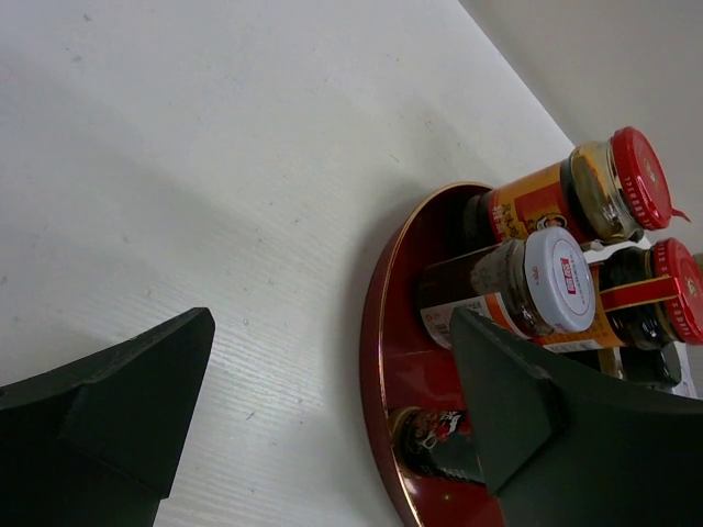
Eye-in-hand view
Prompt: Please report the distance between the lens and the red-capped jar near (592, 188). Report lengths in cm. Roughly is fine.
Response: 25 cm

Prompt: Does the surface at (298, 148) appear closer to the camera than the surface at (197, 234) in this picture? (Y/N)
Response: N

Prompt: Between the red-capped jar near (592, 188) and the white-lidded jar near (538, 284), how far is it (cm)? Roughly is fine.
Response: 8 cm

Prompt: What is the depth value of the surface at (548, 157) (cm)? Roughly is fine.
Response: 53 cm

